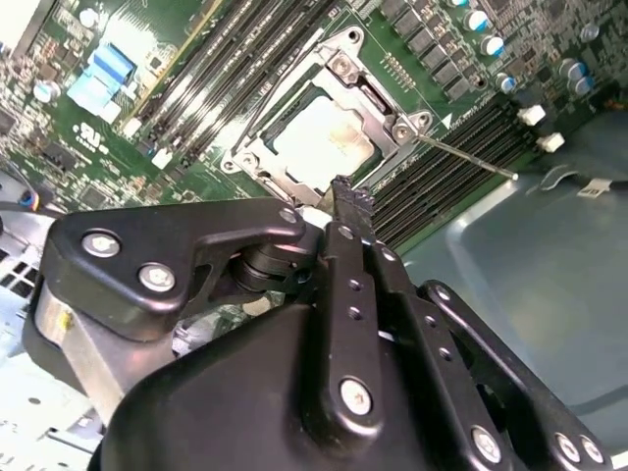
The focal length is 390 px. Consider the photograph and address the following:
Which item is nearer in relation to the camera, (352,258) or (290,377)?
(290,377)

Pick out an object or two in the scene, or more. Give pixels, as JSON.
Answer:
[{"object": "thin wire locking lever", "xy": [469, 158]}]

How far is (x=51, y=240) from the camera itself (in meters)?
0.07

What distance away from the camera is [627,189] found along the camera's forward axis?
0.17m

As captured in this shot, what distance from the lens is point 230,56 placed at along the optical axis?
0.611ft

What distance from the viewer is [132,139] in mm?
212

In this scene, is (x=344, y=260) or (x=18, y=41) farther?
(x=18, y=41)

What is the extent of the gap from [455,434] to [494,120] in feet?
0.60

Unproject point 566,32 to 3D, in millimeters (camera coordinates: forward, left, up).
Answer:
(183, -121, 96)

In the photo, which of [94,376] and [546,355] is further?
[546,355]

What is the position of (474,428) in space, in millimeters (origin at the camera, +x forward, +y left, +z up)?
(66, -28, -33)

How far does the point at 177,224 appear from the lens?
0.286 feet

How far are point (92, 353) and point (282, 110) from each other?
15.9 centimetres

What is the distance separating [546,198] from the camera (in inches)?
7.91

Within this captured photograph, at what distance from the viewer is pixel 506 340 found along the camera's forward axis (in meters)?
0.17

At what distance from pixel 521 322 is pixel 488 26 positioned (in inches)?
5.39

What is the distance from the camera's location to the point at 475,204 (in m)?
0.23

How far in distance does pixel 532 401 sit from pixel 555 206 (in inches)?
5.46
